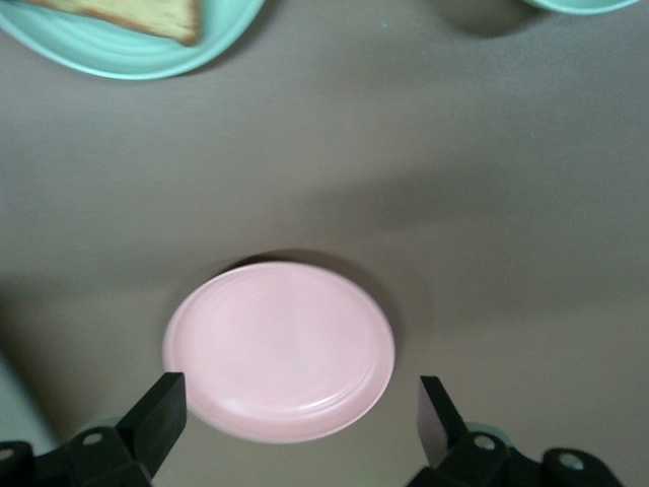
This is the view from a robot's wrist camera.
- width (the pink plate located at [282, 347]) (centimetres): 20.3
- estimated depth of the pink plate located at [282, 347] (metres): 0.364
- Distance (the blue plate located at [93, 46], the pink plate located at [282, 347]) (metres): 0.271
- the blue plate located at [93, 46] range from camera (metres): 0.248
